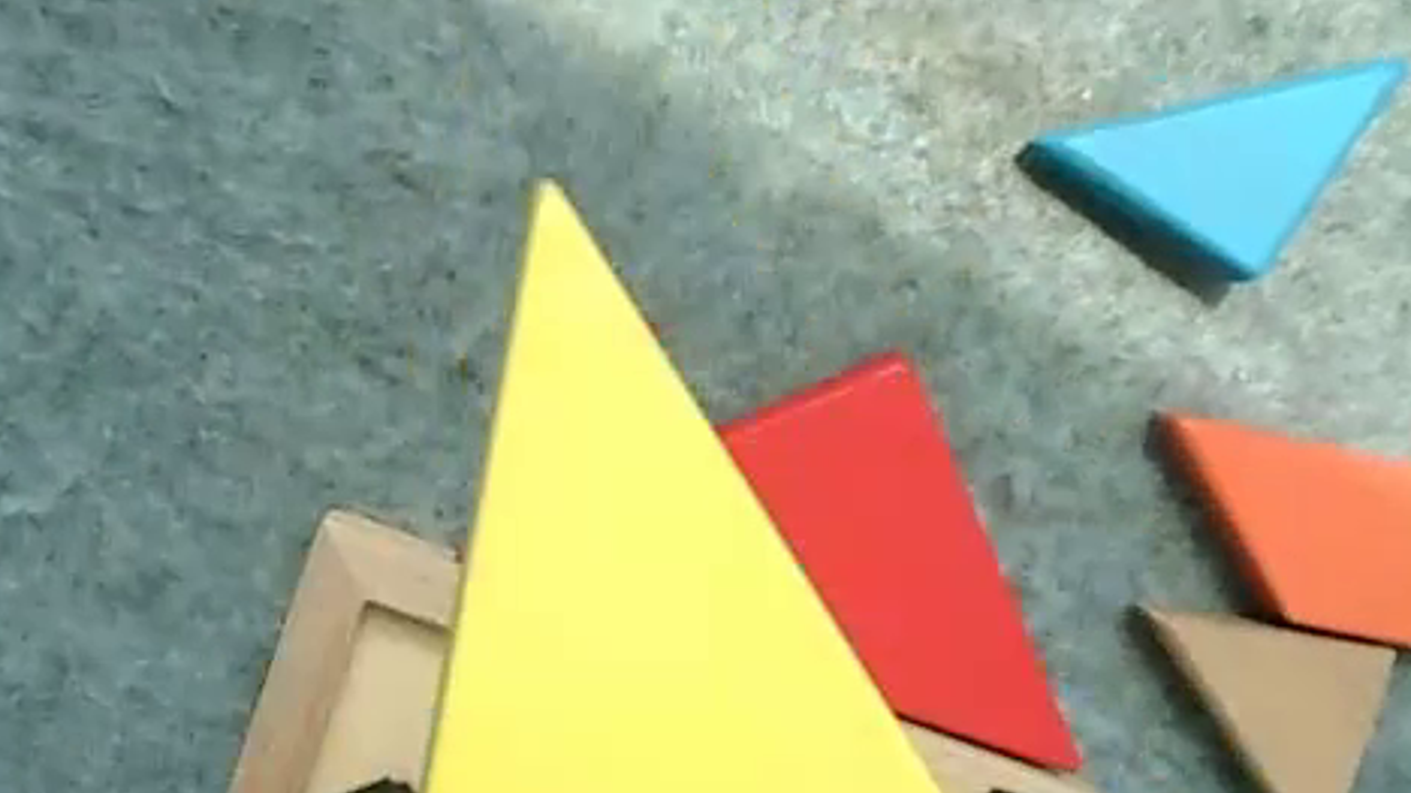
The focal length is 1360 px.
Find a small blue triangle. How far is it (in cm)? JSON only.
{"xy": [1225, 167], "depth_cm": 17.7}
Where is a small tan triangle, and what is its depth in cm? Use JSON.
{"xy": [1285, 701], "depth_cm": 19.5}
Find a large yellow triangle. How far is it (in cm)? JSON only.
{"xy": [652, 716], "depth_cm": 12.3}
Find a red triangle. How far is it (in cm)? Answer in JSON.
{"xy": [909, 595], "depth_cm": 19.4}
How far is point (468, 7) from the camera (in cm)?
18.4
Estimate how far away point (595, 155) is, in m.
0.188
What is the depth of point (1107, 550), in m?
0.199
